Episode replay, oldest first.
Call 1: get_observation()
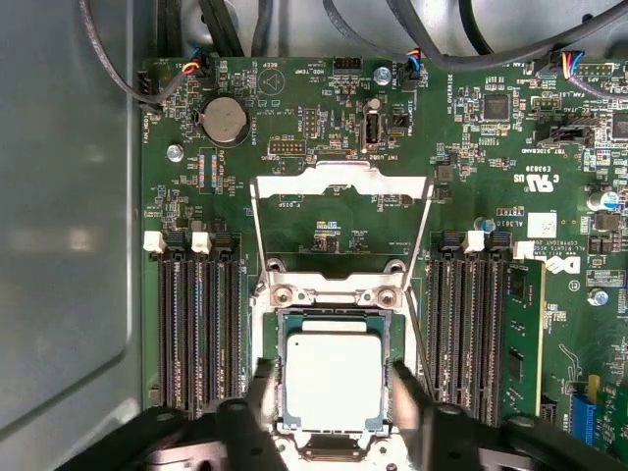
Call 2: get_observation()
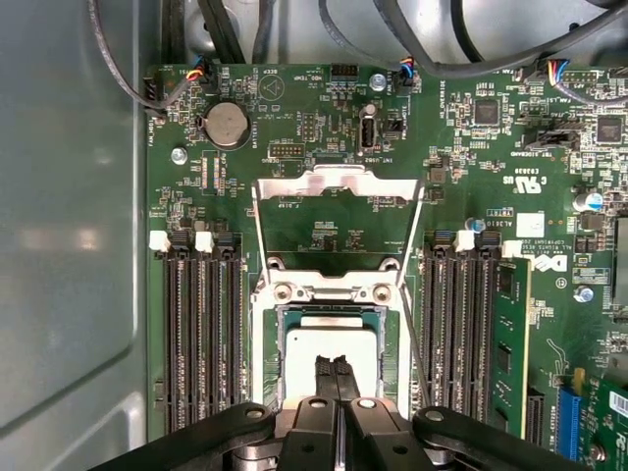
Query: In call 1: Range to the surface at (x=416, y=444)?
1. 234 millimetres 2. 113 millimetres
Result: 2.
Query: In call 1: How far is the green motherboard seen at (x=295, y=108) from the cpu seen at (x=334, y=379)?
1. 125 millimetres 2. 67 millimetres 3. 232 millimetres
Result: 1.
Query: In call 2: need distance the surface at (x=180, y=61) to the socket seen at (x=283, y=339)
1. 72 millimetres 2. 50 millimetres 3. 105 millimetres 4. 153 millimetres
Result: 4.
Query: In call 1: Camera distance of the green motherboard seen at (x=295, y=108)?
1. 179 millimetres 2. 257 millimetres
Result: 1.
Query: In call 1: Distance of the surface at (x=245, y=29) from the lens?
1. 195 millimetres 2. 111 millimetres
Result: 1.
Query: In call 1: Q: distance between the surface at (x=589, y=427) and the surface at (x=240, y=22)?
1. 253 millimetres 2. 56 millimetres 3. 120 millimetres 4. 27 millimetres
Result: 1.
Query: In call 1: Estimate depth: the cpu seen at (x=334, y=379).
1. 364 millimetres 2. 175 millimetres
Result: 2.
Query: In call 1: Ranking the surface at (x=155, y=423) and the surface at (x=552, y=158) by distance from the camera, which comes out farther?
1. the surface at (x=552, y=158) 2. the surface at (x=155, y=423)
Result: 1.
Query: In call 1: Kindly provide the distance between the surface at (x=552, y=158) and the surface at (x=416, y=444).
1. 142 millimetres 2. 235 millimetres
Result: 1.
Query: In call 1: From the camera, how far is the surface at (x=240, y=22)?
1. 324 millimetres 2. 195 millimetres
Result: 2.
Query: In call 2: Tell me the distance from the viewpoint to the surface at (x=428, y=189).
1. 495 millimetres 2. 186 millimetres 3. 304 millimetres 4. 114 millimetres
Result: 2.
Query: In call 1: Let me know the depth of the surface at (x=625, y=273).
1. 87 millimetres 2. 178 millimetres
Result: 2.
